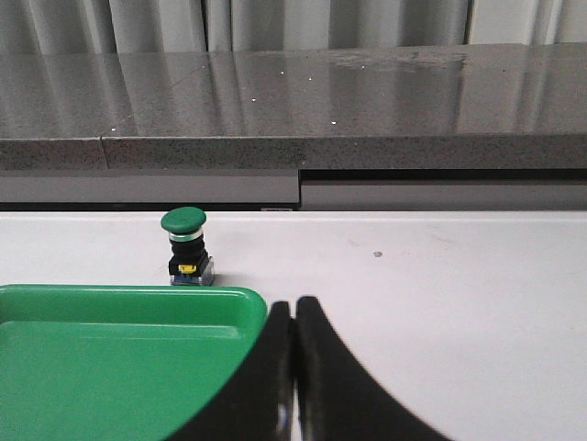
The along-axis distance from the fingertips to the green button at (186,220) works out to 26.2 centimeters.
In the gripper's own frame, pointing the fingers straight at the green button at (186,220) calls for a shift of 9.2 centimeters left and 7.2 centimeters down.
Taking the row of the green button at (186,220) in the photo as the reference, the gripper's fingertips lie below it.
